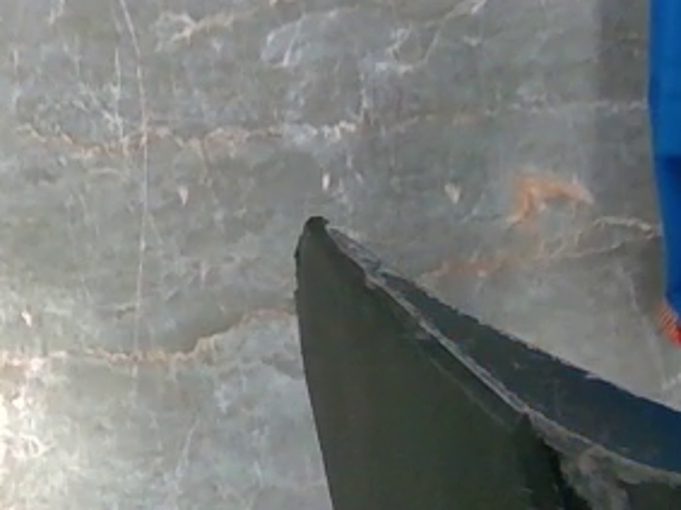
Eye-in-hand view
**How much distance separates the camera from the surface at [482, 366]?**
0.102 meters.

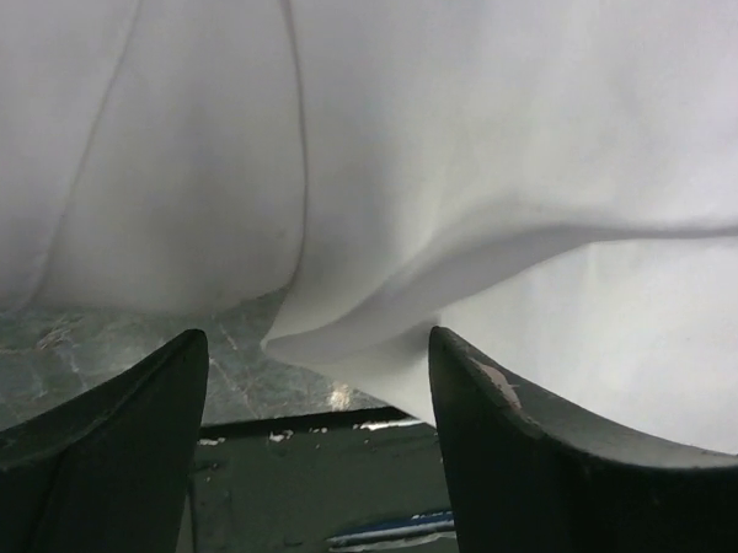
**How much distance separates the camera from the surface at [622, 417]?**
0.231 meters.

